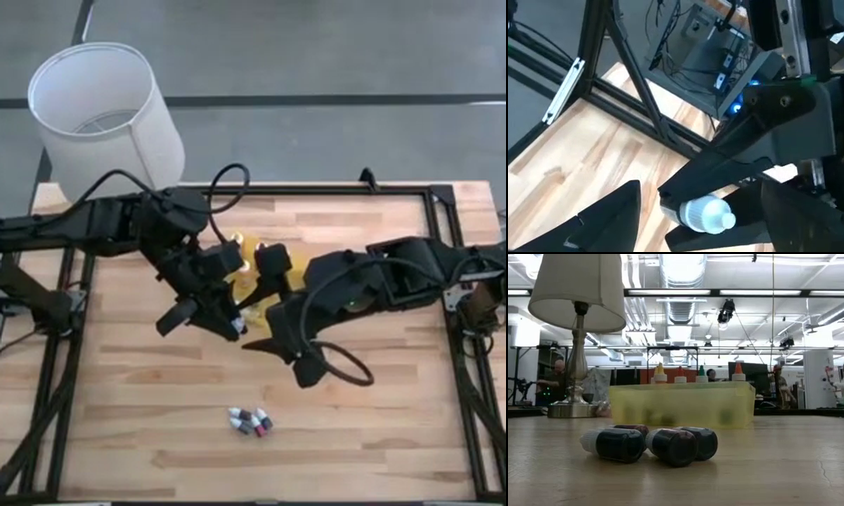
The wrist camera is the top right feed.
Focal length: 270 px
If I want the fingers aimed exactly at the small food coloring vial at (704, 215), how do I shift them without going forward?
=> Left by 0.001 m / down by 0.009 m
